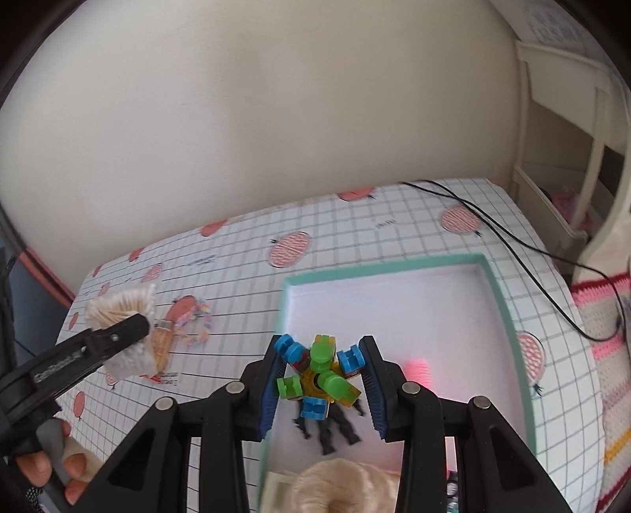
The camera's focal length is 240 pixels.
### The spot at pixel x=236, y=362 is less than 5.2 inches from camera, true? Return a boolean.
False

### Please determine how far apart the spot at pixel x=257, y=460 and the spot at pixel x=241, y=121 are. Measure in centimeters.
50.5 centimeters.

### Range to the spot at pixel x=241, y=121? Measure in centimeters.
36.0 centimeters.

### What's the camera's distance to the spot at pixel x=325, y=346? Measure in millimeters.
101 millimeters.

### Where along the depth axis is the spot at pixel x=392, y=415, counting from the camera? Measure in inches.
2.7 inches.

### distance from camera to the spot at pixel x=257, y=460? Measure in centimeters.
18.4 centimeters.

